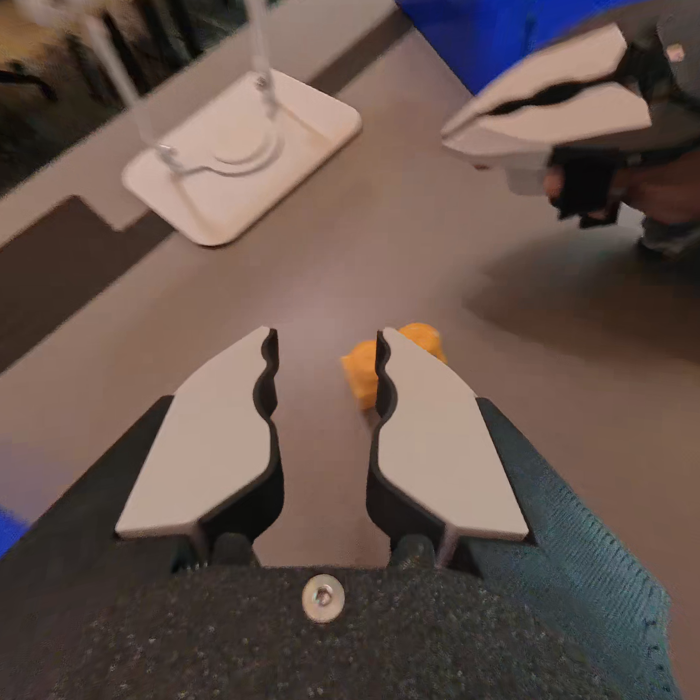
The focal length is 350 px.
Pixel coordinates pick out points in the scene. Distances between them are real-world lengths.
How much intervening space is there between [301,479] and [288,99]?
0.405 meters

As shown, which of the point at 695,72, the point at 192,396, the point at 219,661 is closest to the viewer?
the point at 219,661

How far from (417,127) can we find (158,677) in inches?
17.30

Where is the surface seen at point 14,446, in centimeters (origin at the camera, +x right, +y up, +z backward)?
(-26.8, -7.6, -26.0)

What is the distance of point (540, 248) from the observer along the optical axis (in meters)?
0.308

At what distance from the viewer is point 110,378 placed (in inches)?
10.99

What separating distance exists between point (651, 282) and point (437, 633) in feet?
1.126

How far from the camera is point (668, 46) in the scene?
17.9 cm

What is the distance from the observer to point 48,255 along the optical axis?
0.333 meters

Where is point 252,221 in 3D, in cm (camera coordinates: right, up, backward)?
(-9.5, 12.3, -33.1)

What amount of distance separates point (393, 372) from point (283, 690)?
0.243 ft

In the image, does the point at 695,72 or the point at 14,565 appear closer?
the point at 14,565

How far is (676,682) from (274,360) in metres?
0.278

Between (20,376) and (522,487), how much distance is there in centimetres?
38.4

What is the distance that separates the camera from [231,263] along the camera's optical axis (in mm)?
319

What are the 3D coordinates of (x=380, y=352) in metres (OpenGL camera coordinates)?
(0.010, -0.001, -0.120)

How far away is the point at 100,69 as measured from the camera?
5.490 ft

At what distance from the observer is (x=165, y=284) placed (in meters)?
0.313

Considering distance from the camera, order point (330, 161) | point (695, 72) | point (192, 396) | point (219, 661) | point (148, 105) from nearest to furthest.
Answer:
point (219, 661)
point (192, 396)
point (695, 72)
point (330, 161)
point (148, 105)

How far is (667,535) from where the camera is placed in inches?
8.79

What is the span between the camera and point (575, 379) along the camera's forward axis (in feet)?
0.865

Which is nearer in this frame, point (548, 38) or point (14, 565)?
point (14, 565)

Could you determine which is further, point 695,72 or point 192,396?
point 695,72
